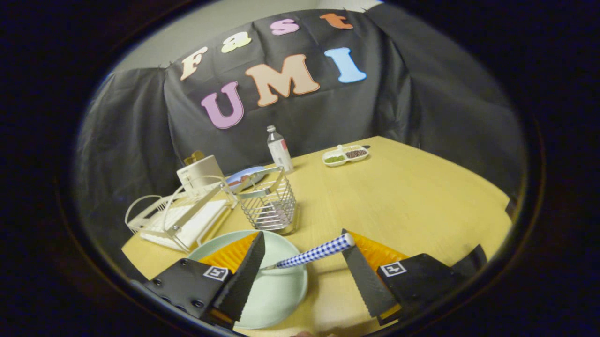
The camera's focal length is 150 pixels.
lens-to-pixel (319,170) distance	47.2 cm
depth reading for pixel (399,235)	16.1 cm
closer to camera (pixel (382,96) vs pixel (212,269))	pixel (212,269)
